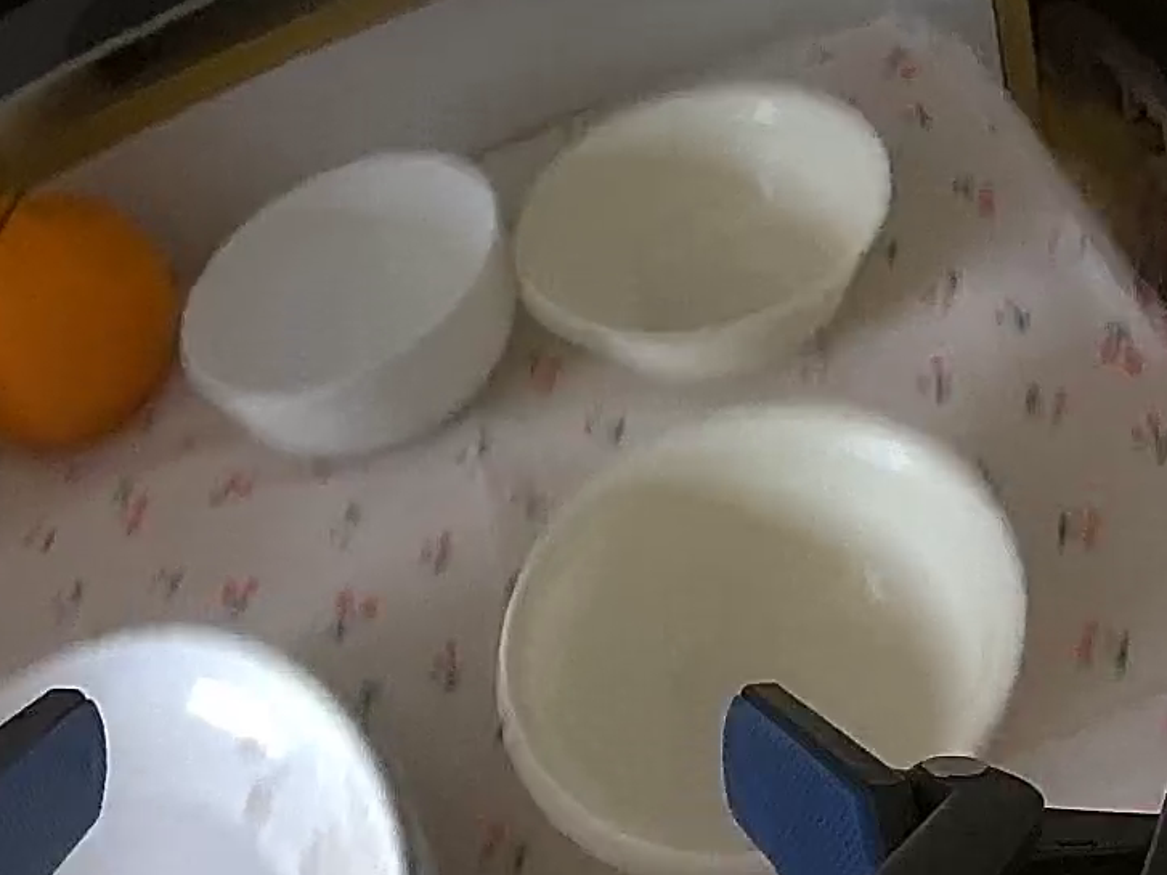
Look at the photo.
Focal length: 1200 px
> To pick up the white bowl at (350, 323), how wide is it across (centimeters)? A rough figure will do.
I'd estimate 11 cm.
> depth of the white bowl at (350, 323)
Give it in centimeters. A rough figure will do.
Somewhere near 42 cm.
